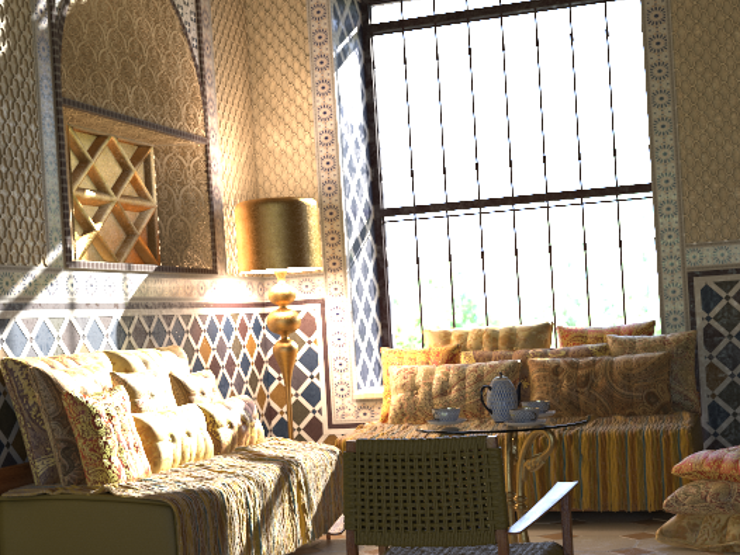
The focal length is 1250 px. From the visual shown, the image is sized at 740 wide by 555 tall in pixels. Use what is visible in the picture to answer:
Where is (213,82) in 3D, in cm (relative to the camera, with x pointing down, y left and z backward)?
(-174, 140, -1117)

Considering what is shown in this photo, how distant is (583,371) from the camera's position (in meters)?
10.2

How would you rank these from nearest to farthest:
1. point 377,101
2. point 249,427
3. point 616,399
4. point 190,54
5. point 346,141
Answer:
1. point 249,427
2. point 616,399
3. point 190,54
4. point 346,141
5. point 377,101

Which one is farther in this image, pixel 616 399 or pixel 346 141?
pixel 346 141

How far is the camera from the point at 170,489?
290 inches

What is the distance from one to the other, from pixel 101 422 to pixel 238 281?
399 centimetres

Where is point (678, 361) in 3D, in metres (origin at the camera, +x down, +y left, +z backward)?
(0.69, -2.52, -10.25)

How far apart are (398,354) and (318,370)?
1026mm

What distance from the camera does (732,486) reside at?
833cm

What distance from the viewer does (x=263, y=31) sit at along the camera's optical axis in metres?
12.0

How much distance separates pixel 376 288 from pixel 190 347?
2.69 m

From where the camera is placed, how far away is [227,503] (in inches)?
301

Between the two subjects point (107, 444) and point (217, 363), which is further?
point (217, 363)

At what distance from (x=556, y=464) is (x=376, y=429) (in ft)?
5.52

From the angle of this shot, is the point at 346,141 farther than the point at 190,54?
Yes

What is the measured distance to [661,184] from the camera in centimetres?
1080

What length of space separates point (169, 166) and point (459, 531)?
657cm

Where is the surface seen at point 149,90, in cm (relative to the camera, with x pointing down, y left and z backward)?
(-149, 176, -997)

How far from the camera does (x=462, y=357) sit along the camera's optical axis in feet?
35.6

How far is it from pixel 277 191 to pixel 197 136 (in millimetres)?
1368

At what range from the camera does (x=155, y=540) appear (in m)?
7.09

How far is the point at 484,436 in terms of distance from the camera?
4700 mm

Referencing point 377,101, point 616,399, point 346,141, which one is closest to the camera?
point 616,399
